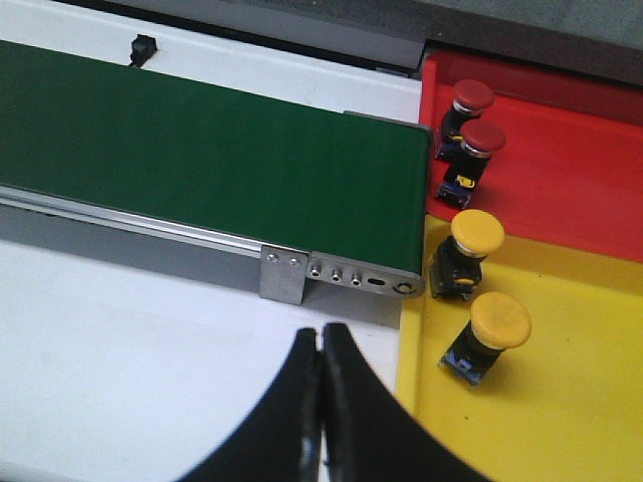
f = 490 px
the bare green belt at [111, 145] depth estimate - 15 inches.
